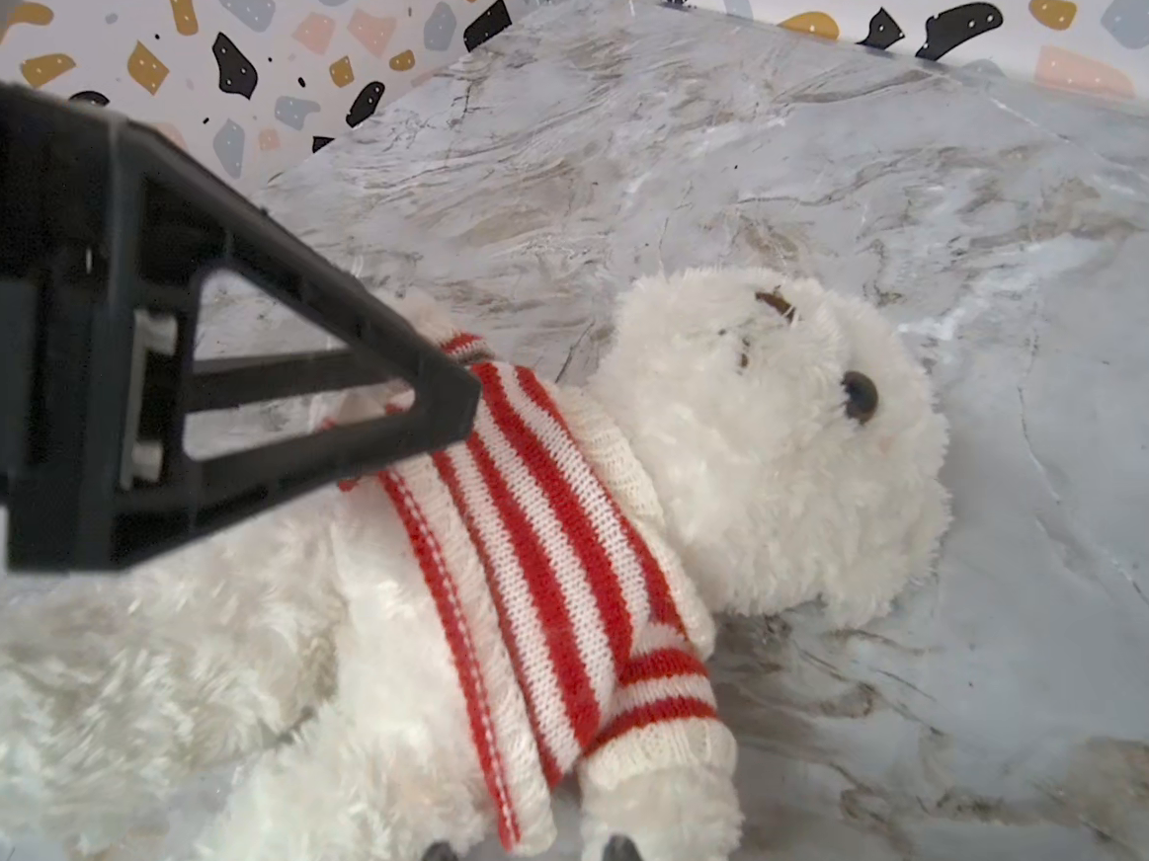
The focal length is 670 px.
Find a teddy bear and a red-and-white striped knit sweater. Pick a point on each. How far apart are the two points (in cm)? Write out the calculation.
Teddy bear: at (436, 644), depth ≈ 18.2 cm
Red-and-white striped knit sweater: at (574, 619), depth ≈ 17.8 cm
Offset across the image ≈ 3.8 cm
Depth offset = 18.2 - 17.8 = 0.4 cm
Total distance = √(offset across the image² + depth offset²) = √(3.8² + 0.4²) = 3.8 cm
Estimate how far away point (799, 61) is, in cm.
46.3
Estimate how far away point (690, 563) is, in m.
0.202
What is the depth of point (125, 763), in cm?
17.4
